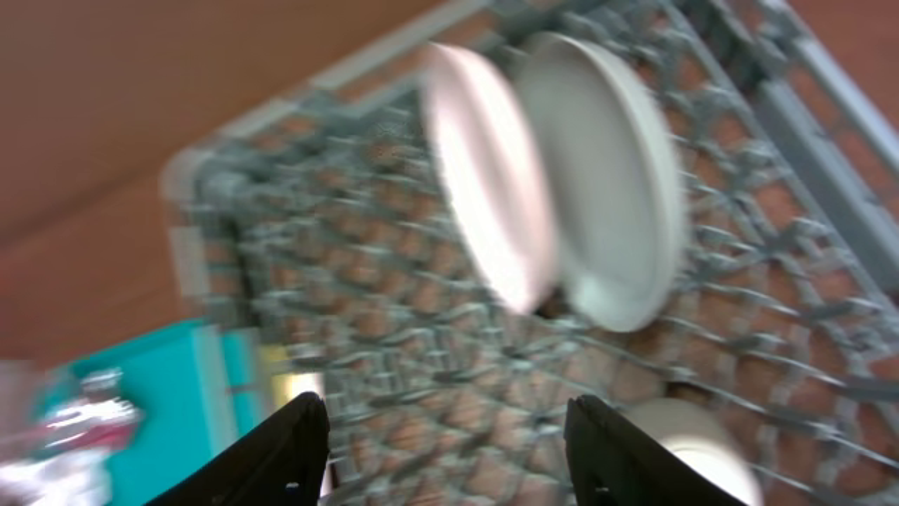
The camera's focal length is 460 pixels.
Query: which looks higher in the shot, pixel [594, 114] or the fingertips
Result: Pixel [594, 114]
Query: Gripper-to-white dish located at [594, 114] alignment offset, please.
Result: Right 8.6 cm, up 3.3 cm
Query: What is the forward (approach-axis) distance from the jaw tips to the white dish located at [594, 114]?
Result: Approximately 20.4 cm
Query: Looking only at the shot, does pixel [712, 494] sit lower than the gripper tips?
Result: Yes
